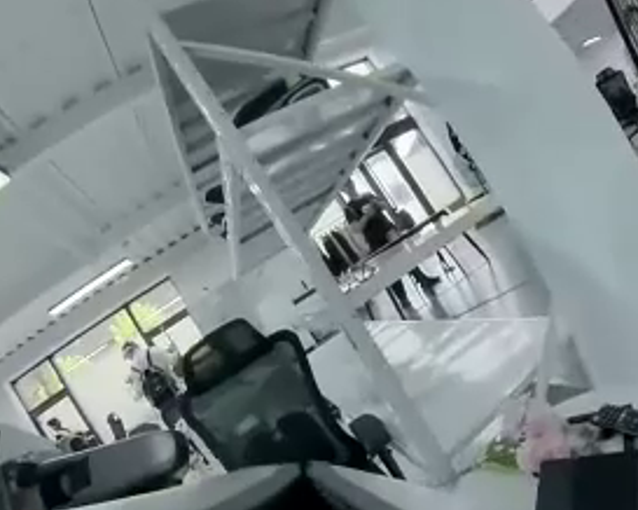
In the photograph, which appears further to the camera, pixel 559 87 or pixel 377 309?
pixel 377 309

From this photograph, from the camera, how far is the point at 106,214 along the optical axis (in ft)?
11.168

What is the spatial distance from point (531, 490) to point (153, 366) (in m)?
4.261

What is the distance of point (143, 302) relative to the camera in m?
4.467

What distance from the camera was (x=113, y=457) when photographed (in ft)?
0.567

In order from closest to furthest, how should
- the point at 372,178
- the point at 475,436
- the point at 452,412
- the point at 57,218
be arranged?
the point at 475,436 < the point at 452,412 < the point at 57,218 < the point at 372,178

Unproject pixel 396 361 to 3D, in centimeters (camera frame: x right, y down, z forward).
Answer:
(32.7, 44.4, 142.0)

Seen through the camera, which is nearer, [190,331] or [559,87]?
[559,87]

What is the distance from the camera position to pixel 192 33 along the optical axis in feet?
2.960

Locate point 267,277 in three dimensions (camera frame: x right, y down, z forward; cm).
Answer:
(-73.2, 31.0, 496.5)

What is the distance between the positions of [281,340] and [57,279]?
11.686ft

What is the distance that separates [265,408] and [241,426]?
11.1 cm

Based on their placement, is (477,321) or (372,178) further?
(372,178)

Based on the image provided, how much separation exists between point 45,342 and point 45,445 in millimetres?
5315

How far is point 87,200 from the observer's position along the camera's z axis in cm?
298.3

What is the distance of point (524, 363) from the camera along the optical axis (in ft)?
2.686

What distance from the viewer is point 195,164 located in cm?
159.6

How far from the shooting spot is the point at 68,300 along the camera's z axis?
3774mm

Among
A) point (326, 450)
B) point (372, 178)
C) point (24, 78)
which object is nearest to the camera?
point (326, 450)

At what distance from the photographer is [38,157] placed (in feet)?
6.283

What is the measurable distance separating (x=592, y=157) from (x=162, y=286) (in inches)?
191.75

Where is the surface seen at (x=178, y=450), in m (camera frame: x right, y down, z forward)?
(-0.084, 0.114, 0.181)

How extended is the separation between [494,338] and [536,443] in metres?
0.734
